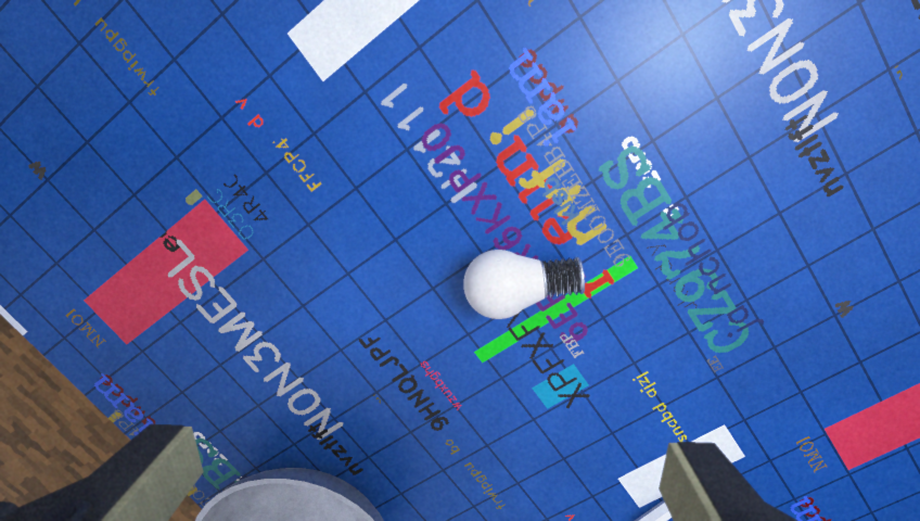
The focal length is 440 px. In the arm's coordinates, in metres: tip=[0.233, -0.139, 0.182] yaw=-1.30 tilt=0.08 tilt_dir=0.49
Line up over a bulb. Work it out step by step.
Bulb: at (518, 281)
Spot straight below the gripper: (457, 286)
Offset right in the picture ~ 0.027 m
Offset up in the picture ~ 0.012 m
Picture right, in the arm's axes = (cos(yaw), sin(yaw)) = (cos(-1.30), sin(-1.30)) = (0.267, -0.964)
Picture up, in the arm's axes = (-sin(yaw), cos(yaw)) = (0.964, 0.267)
Move = offset right * picture right + offset up * picture up = 0.027 * (0.267, -0.964) + 0.012 * (0.964, 0.267) = (0.019, -0.023) m
Goal = tip + move = (0.233, -0.139) + (0.019, -0.023) = (0.252, -0.162) m
Length of the move = sqrt(0.019**2 + (-0.023)**2) = 0.030 m
Lined up to begin with (within 0.02 m)? 0.030 >= 0.02, so no
